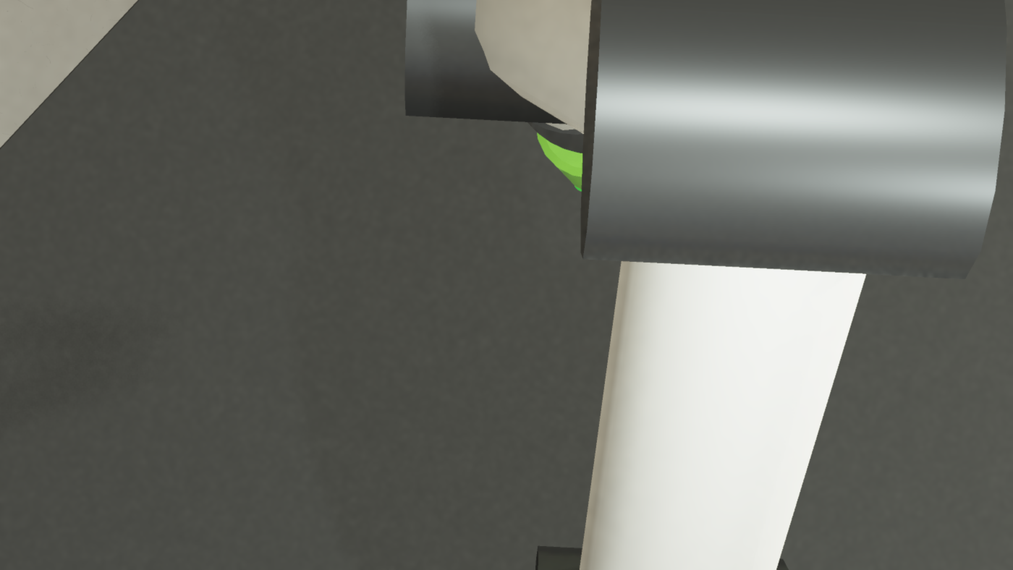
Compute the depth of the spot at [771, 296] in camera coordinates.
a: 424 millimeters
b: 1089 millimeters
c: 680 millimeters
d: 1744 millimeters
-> c
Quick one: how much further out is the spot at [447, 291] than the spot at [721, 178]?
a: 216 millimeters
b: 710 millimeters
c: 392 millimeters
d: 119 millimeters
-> b
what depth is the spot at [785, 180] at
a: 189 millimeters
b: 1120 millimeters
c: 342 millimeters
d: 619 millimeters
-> d
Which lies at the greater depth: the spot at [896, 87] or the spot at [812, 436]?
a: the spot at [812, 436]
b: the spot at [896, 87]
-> a
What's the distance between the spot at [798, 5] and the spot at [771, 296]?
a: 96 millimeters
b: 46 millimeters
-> a
